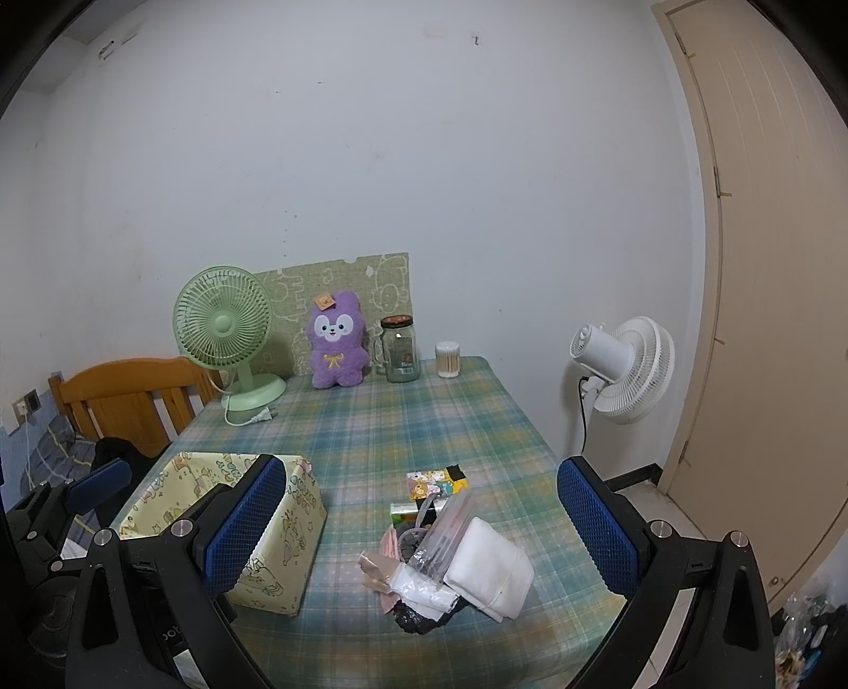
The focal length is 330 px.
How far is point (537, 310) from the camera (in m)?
0.847
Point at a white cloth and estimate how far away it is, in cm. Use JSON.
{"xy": [490, 573], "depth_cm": 23.5}
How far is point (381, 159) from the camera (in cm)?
66.9
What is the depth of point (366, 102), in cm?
60.4
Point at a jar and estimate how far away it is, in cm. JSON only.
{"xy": [398, 362], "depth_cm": 72.6}
